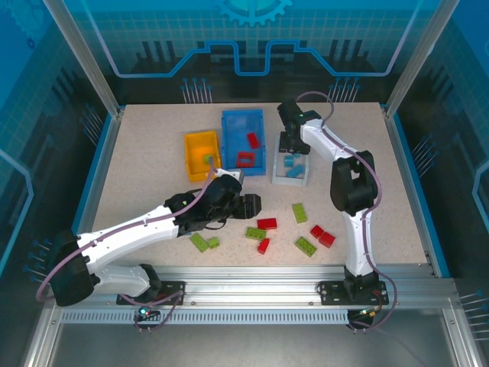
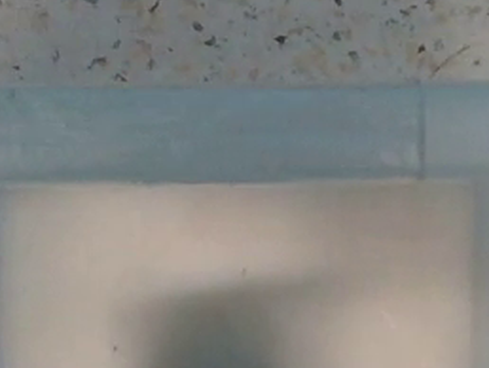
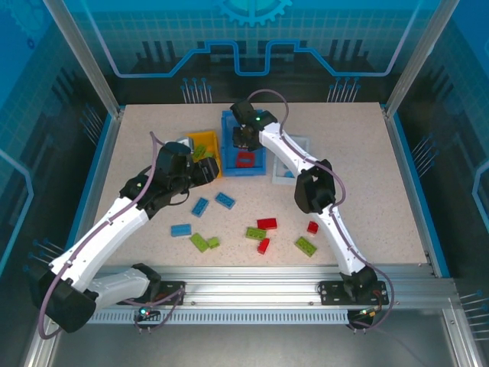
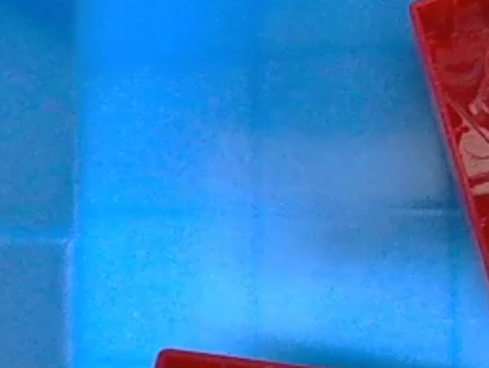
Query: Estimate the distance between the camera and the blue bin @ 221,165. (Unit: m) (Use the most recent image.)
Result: 0.16
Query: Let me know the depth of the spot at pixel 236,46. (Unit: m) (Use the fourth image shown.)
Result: 0.16
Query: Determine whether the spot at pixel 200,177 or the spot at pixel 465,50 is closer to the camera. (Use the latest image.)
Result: spot at pixel 465,50
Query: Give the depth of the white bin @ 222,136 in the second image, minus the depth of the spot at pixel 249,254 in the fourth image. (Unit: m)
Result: -0.08
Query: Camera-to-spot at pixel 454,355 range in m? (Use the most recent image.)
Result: 0.15
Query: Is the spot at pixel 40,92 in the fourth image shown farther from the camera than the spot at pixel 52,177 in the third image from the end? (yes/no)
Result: Yes.
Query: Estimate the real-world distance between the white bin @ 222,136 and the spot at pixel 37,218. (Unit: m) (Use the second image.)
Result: 0.09
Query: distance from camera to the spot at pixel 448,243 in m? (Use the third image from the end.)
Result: 0.15
